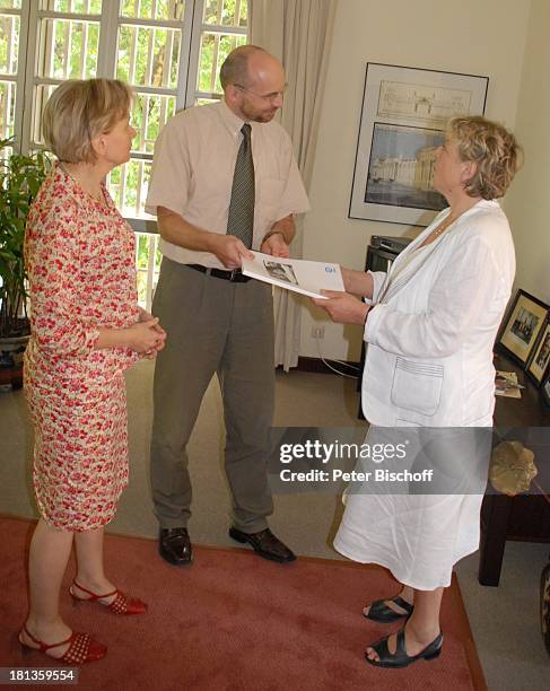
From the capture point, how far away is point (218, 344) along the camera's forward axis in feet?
8.74

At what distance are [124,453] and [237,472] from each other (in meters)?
0.73

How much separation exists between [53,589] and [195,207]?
128 centimetres

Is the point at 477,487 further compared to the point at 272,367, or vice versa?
the point at 272,367

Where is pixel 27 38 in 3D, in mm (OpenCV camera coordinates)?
(-1750, -2170, 5508)

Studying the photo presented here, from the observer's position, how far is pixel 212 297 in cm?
261

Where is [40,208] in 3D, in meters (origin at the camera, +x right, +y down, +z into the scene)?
(-0.57, -0.33, 1.88)

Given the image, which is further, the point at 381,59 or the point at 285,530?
the point at 381,59

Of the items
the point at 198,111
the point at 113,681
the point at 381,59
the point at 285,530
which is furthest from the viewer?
the point at 381,59

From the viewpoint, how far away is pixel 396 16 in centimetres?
511

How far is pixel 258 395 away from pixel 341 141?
305 centimetres

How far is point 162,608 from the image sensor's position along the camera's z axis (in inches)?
96.9

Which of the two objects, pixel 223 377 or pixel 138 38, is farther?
pixel 138 38

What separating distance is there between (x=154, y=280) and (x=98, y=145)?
4.05 m

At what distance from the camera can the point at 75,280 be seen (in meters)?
1.86

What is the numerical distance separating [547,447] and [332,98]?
10.8ft

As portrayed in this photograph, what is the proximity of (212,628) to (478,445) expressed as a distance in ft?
3.22

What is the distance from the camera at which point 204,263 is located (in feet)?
8.48

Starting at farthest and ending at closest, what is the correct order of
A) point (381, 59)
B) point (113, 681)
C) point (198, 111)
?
point (381, 59)
point (198, 111)
point (113, 681)

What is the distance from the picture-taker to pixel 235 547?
9.61 ft

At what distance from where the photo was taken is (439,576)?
212 centimetres

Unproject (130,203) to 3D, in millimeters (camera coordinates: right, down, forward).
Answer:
(-1076, -1055, 5793)

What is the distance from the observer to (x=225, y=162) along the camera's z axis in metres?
2.60
